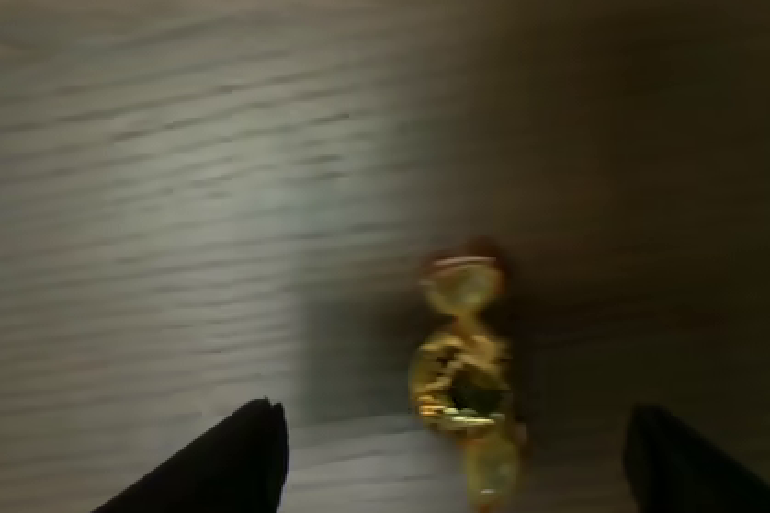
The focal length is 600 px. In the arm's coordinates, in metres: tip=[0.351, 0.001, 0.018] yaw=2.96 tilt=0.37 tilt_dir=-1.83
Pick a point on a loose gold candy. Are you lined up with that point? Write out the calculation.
Loose gold candy: pixel (467, 387)
Going straight down, the gripper lands at: (463, 375)
Error right in the picture ≈ 0.001 m
Error up in the picture ≈ -0.002 m
Picture right, in the arm's axes = (cos(yaw), sin(yaw)) = (cos(2.96), sin(2.96)) = (-0.984, 0.181)
Picture up, in the arm's axes = (-sin(yaw), cos(yaw)) = (-0.181, -0.984)
Move = error right · picture right + error up · picture up = 0.001 · (-0.984, 0.181) + (-0.002) · (-0.181, -0.984) = (-0.001, 0.002) m
Goal = tip + move = (0.351, 0.001) + (-0.001, 0.002) = (0.350, 0.003) m
Length of the move = √((-0.001)² + 0.002²) = 0.002 m
Lined up (within 0.02 m)? 0.002 < 0.02, so yes
